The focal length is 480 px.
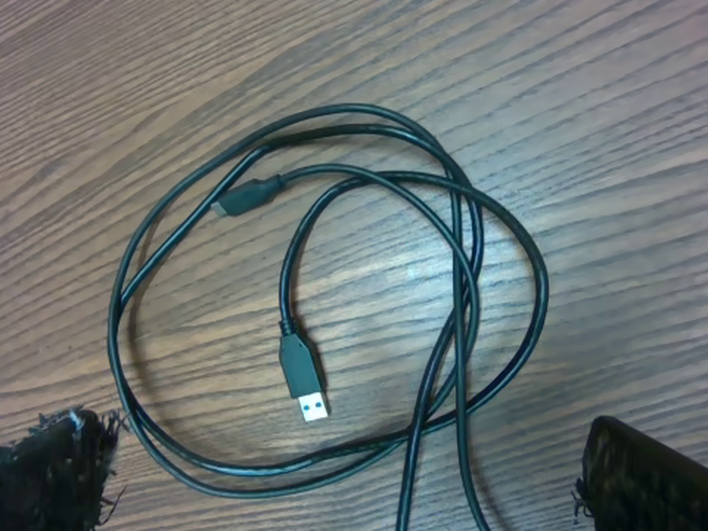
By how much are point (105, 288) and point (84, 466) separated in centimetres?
20.3

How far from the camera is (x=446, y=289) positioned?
0.212m

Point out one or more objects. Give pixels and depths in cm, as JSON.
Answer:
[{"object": "silver-tipped USB plug", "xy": [304, 387], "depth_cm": 21.7}]

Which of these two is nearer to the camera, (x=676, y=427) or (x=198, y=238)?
(x=676, y=427)

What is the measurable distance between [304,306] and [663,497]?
173mm

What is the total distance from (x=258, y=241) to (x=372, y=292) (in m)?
0.064

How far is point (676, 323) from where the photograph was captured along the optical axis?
18.6 centimetres

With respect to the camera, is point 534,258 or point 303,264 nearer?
point 534,258

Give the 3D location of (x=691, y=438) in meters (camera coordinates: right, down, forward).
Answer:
(0.129, 0.066, 0.181)

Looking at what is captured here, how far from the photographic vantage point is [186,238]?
25.1 cm

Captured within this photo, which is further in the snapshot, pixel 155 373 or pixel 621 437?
pixel 155 373

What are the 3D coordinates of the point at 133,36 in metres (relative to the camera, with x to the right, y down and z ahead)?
(-0.127, -0.133, 0.274)

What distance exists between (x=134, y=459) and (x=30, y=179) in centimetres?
17.7

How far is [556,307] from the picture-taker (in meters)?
0.199

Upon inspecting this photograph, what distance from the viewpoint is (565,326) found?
7.76 inches

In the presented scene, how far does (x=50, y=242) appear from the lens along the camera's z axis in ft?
0.906

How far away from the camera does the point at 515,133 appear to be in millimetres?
210

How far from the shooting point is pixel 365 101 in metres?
0.231
